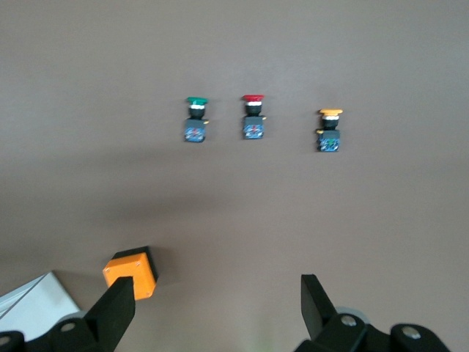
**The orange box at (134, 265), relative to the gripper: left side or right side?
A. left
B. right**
A. left

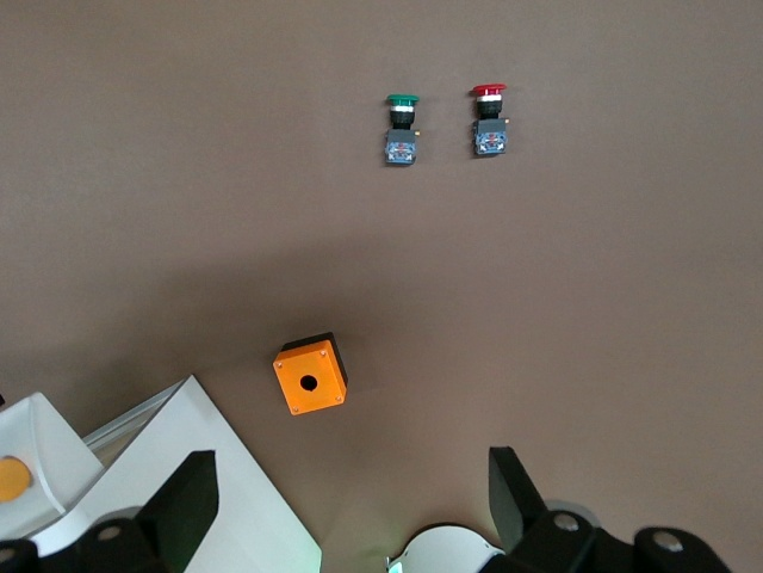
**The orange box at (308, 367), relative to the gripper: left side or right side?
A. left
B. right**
A. left

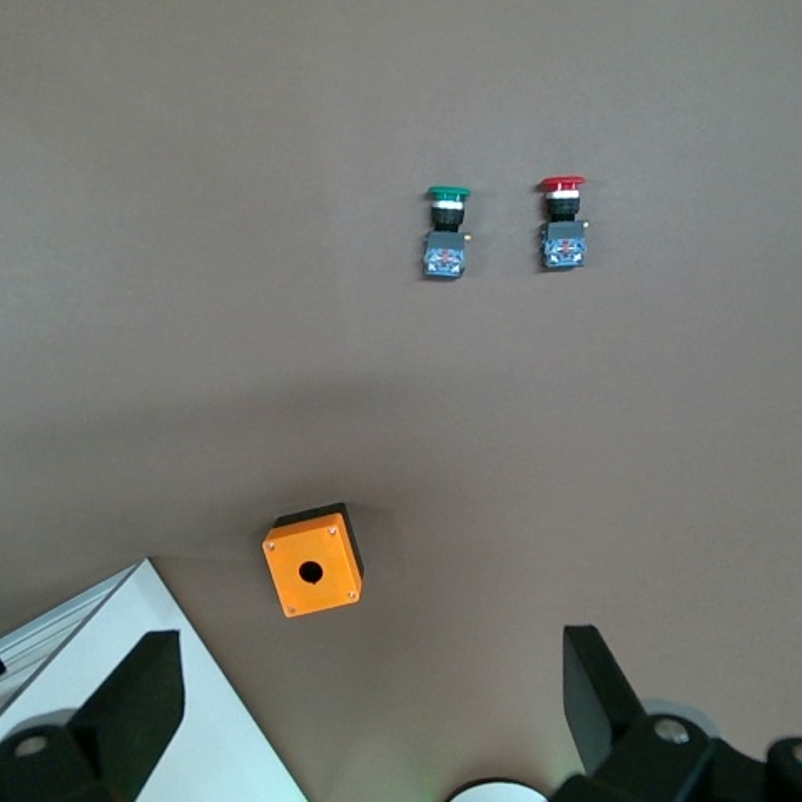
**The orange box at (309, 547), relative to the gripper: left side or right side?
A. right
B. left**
B. left

